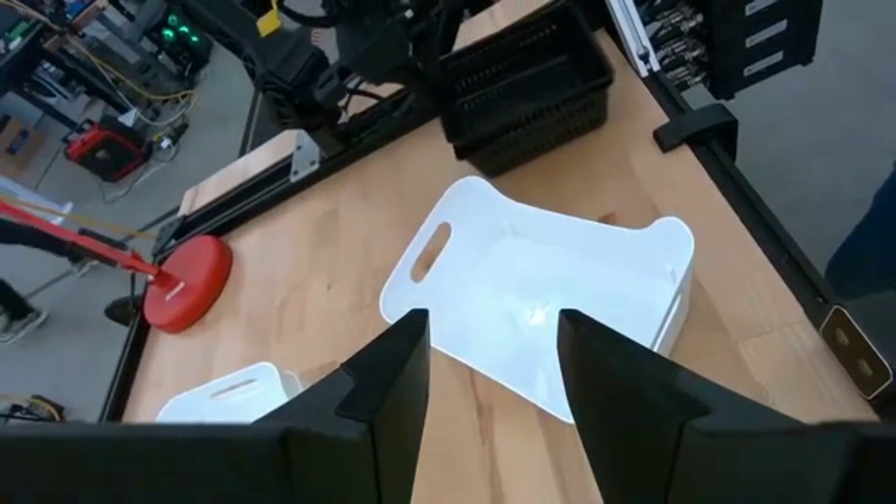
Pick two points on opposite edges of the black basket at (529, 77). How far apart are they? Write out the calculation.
True size ≈ 16.1 cm
Edge pixels: (443, 130), (601, 52)
Size in the image = √((601 − 443)² + (130 − 52)²) = 176 px
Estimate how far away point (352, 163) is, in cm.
61.5
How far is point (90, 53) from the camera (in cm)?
403.8
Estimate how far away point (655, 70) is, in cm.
43.4
